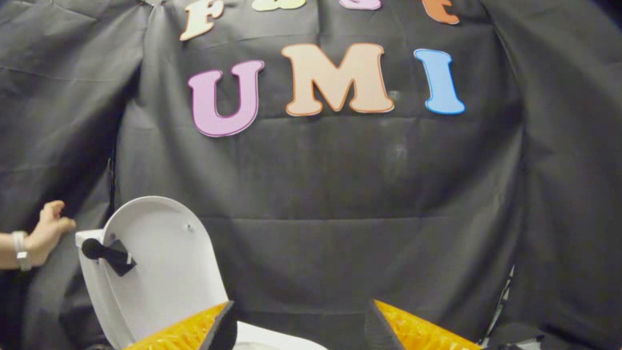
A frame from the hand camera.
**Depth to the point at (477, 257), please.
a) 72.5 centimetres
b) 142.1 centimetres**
a

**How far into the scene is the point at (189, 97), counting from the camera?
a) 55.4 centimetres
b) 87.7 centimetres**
b

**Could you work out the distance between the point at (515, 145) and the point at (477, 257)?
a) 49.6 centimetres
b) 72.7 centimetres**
a

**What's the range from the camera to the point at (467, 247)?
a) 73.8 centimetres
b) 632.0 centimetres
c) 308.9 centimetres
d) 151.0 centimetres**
a

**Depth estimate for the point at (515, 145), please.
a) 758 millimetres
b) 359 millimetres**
a

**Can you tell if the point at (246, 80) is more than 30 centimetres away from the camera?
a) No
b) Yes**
b

